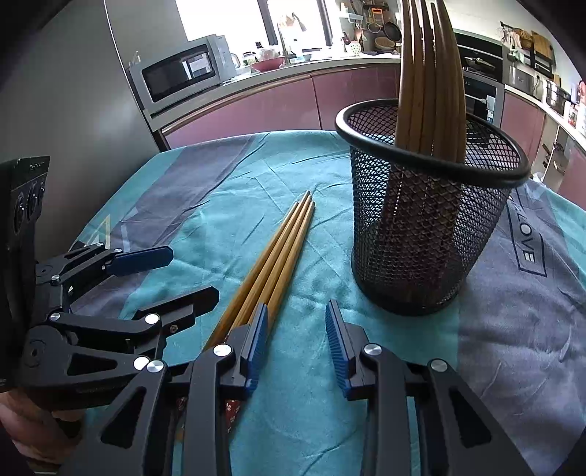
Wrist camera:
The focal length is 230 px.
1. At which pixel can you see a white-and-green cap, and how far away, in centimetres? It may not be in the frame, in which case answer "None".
None
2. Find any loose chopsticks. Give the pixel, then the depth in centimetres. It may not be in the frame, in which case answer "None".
[273, 264], 15.7 cm
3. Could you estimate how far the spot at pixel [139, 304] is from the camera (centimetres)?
15.9 cm
